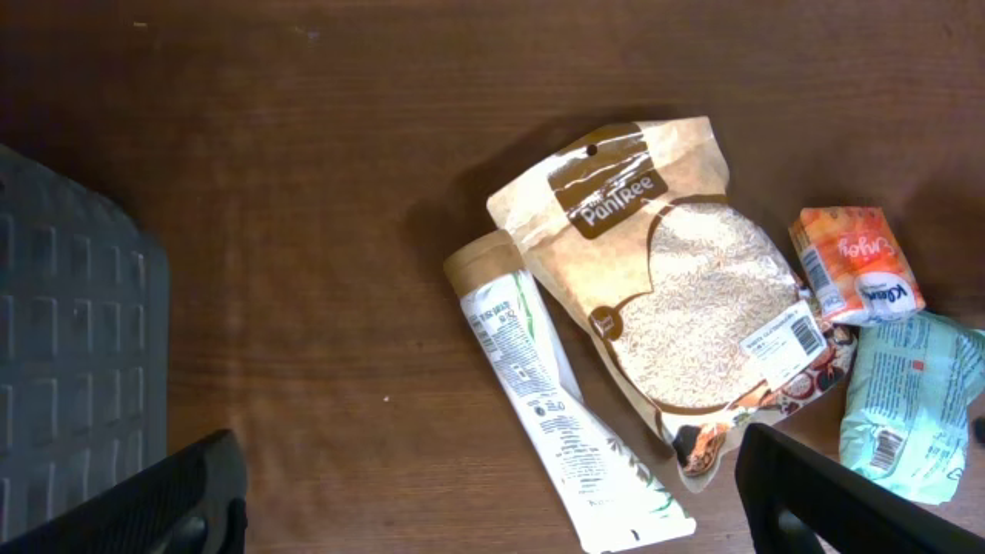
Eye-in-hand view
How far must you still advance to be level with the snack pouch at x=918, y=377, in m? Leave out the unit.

0.18

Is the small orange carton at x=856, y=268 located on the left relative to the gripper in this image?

No.

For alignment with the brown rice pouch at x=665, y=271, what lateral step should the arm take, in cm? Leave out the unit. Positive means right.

+11

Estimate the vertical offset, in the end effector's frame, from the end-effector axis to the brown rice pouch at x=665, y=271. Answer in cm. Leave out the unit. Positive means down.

+7

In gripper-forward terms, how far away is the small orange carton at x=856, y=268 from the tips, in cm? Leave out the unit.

21

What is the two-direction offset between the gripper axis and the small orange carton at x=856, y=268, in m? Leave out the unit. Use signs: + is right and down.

[+0.23, +0.06]

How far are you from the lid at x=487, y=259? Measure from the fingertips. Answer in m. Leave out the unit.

0.21

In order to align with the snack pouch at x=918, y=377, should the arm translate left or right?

right

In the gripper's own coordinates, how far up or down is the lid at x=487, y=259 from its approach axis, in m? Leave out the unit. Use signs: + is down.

+0.05

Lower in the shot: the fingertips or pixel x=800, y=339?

The fingertips.

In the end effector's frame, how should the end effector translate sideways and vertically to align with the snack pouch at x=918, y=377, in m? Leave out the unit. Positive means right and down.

[+0.26, +0.12]

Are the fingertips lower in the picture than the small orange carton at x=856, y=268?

Yes.

